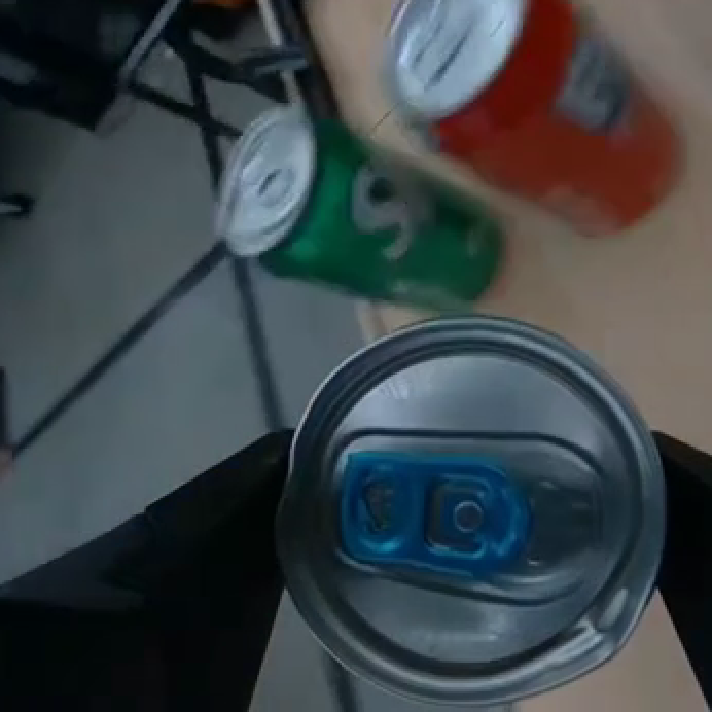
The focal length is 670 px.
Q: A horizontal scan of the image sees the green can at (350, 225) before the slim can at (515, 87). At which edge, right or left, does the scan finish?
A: right
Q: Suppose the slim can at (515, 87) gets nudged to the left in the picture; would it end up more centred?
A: yes
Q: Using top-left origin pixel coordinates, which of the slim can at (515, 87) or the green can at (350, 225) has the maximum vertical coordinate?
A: the green can
